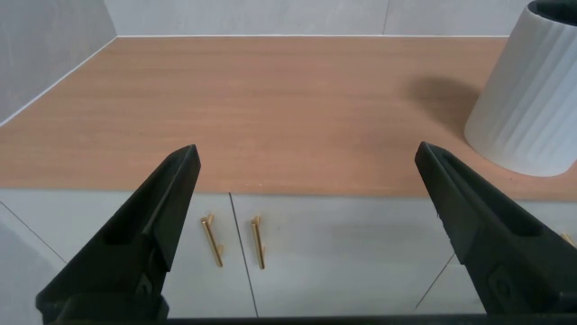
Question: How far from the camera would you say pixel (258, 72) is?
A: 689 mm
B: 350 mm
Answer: A

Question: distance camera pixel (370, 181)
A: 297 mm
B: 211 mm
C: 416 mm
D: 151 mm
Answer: C

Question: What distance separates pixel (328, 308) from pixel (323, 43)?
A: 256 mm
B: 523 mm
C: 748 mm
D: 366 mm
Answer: C

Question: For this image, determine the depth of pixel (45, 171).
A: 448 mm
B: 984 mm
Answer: A

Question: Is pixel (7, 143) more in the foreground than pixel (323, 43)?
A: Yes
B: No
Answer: A

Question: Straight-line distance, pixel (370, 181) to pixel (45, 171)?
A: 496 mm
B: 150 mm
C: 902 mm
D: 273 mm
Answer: A

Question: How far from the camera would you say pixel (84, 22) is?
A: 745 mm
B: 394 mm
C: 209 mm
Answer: A

